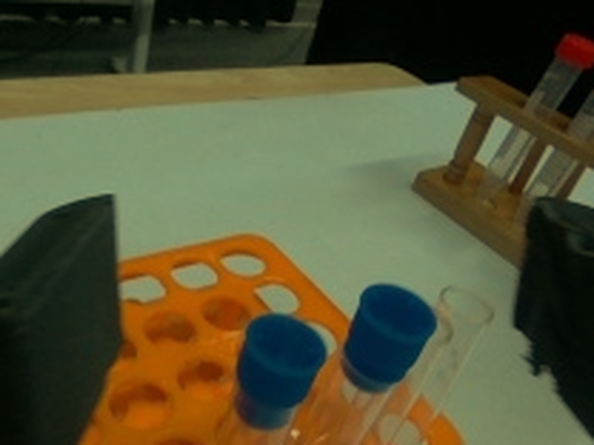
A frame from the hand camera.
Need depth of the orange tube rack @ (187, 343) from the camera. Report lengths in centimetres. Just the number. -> 20.4
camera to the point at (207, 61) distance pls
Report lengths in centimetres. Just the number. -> 219.0
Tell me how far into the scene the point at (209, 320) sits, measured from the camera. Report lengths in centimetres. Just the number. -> 22.4
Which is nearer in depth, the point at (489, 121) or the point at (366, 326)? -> point at (366, 326)
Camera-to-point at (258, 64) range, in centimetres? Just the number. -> 228.3
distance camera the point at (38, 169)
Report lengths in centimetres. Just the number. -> 34.2
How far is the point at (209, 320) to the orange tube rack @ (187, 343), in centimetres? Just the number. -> 2.1
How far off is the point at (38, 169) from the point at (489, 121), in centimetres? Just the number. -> 27.8
